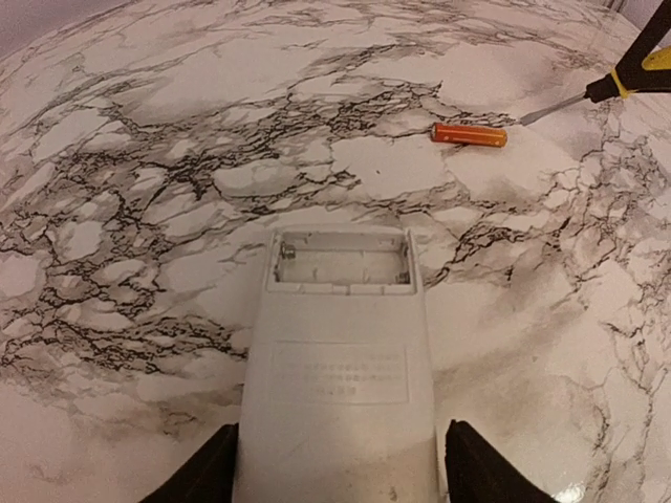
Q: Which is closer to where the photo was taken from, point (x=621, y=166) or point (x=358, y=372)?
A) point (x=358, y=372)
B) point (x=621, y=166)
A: A
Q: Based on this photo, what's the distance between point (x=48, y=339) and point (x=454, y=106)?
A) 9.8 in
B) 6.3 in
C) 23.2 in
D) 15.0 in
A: A
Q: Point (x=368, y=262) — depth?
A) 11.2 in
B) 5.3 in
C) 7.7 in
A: B
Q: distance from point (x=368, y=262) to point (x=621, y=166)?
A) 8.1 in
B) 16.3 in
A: A
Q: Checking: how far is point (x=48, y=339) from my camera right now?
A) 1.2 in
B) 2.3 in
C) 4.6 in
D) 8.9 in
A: C
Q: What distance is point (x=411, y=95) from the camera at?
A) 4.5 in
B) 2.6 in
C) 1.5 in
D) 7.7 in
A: D
